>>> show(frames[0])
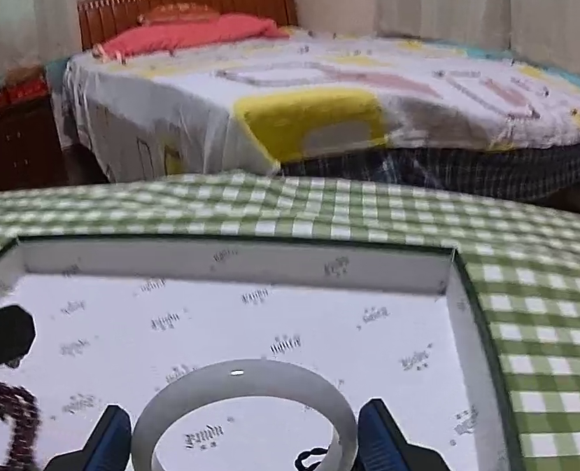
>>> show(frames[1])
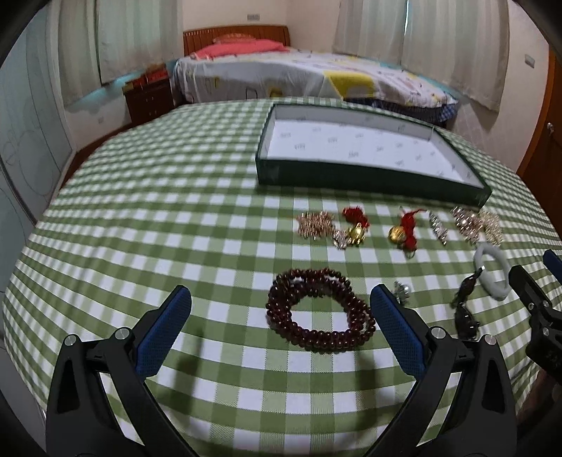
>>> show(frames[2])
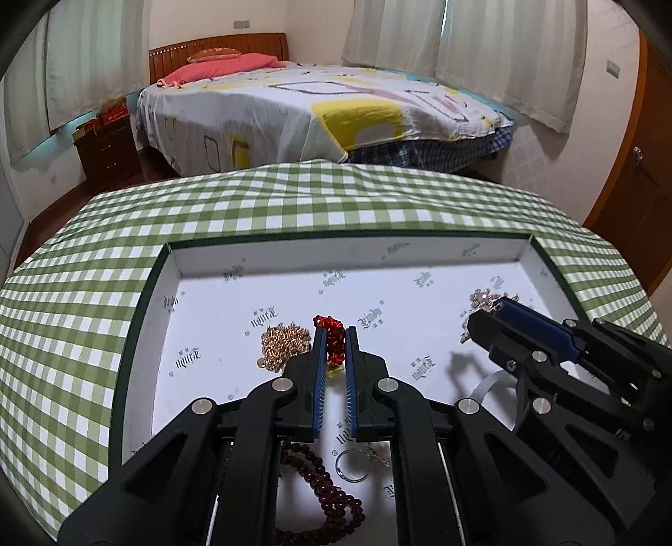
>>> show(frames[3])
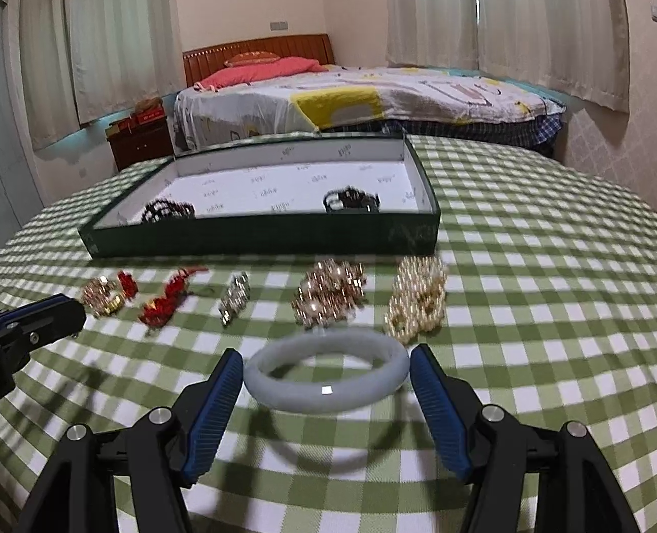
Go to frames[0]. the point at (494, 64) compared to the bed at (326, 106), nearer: The bed at (326, 106).
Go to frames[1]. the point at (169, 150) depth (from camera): 30 centimeters.
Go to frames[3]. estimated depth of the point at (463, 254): 21 centimeters.
